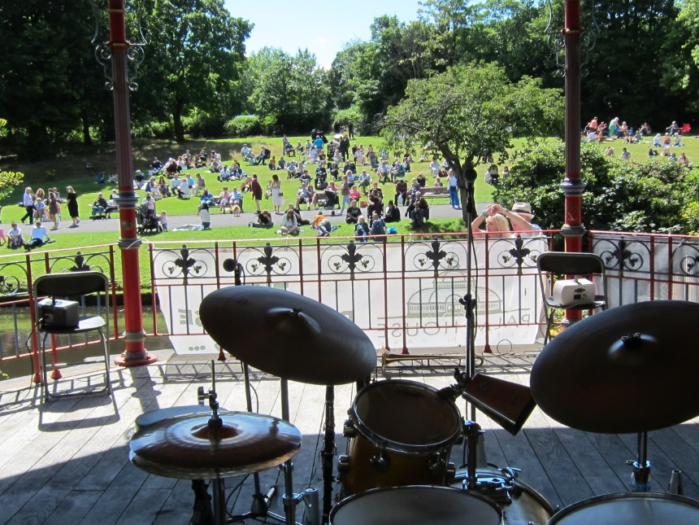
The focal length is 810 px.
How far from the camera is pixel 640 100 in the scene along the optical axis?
4833 centimetres

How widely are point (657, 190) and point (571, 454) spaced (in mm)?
13771

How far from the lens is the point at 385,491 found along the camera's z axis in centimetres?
279

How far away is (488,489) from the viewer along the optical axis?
3097mm

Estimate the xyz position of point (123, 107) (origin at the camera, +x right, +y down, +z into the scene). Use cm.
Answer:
(-183, -126, 670)

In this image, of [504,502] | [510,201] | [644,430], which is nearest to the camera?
[644,430]

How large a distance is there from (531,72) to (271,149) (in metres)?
16.0

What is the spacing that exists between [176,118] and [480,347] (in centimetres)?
4126

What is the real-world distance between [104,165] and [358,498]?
3751 centimetres

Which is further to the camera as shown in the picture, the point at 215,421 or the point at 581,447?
the point at 581,447

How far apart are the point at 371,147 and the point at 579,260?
3183cm

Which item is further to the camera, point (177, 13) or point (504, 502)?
point (177, 13)

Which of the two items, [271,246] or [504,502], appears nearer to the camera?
[504,502]

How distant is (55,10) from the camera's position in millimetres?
38106

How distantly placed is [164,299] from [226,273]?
0.78 metres

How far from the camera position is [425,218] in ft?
80.9

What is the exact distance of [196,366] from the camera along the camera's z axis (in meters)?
6.91

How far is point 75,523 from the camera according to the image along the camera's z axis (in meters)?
4.12

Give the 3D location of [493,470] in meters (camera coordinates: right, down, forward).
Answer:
(0.62, 0.88, 3.42)

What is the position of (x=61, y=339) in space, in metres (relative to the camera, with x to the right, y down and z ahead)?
(-4.87, 1.31, 13.93)

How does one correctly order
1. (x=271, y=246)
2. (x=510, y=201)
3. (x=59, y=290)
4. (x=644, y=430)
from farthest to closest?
(x=510, y=201) > (x=271, y=246) > (x=59, y=290) > (x=644, y=430)

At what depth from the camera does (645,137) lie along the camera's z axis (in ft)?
138

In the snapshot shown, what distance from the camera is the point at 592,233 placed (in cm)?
695
